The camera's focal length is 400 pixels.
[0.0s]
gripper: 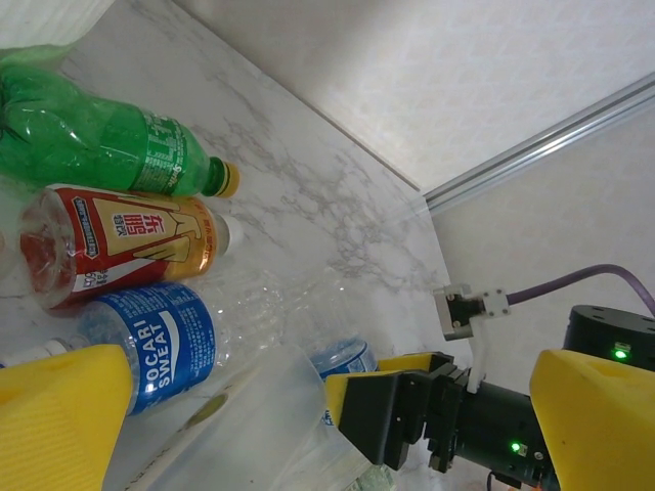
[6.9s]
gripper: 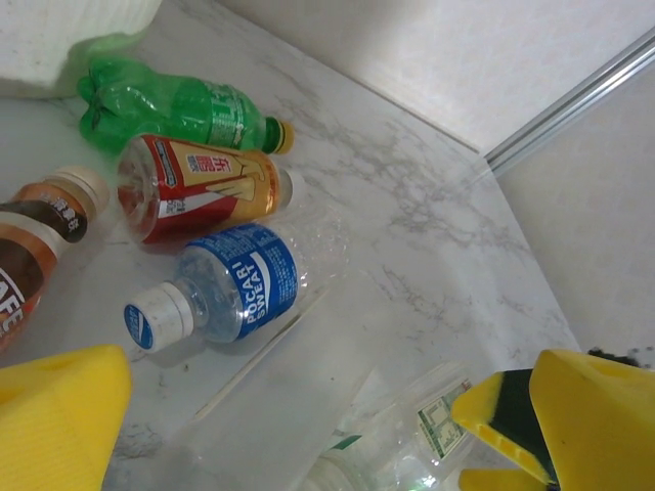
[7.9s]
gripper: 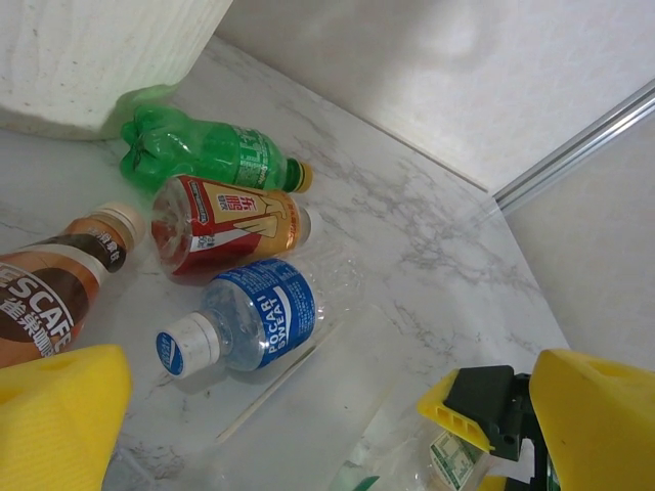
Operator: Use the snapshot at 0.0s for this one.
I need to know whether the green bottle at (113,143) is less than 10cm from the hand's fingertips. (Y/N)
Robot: N
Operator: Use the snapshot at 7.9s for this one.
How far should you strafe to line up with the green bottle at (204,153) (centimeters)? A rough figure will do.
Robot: Close to 9cm to the left.
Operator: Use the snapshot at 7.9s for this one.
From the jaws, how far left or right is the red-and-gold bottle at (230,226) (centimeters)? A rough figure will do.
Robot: Roughly 7cm to the left.
